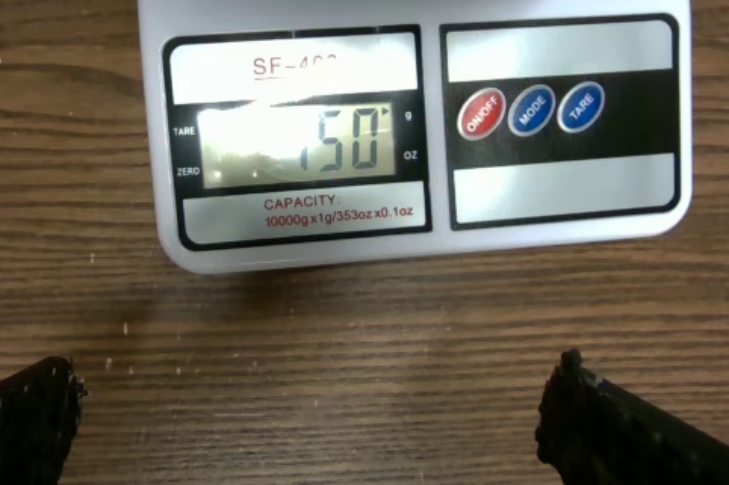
Query: Not the length, the width: how wide is the display at x=268, y=145 in centimetres? A rough figure will do.
Result: 2 cm
Query: Measure the display at x=268, y=145 for me, longest side. (in centimetres) A rough figure will do.
Result: 5 cm
Query: The display at x=268, y=145 and the scale at x=419, y=101: distance in centimetres? A rough figure will do.
Result: 4 cm
